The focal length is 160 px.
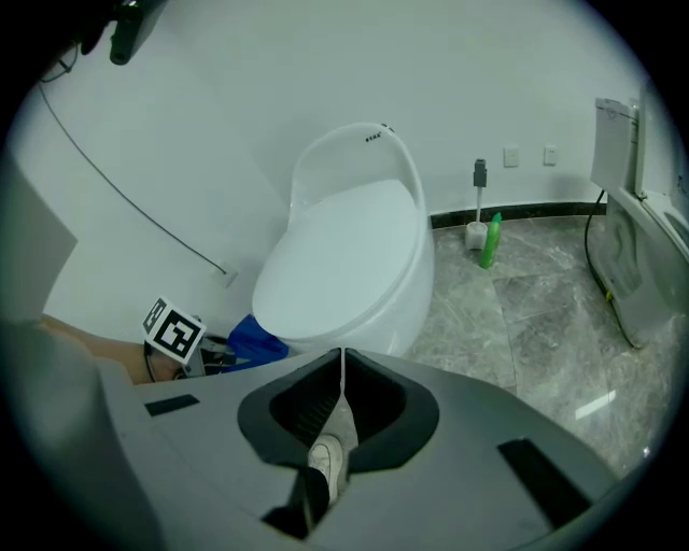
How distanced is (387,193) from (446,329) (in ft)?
1.631

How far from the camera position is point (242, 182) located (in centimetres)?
72.5

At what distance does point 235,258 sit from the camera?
0.687m

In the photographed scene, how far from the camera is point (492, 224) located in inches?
18.26

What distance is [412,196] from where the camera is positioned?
1.144 ft

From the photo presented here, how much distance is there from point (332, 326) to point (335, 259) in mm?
123

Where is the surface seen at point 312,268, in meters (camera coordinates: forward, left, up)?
(0.303, 0.059, 0.006)

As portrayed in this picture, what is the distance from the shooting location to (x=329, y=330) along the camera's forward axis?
20.9 cm

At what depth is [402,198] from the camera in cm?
33.1

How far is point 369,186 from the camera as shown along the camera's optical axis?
416mm

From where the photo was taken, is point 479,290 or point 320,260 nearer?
point 320,260

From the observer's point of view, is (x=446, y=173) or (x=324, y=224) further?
(x=446, y=173)

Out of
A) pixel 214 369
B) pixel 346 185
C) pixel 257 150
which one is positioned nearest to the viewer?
pixel 214 369

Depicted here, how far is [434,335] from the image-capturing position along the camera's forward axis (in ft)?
1.692

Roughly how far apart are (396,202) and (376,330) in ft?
0.859

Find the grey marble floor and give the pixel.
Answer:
(538,324)

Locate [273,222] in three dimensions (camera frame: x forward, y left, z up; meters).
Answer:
(0.913, 0.422, 0.299)

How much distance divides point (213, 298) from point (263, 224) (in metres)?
0.472
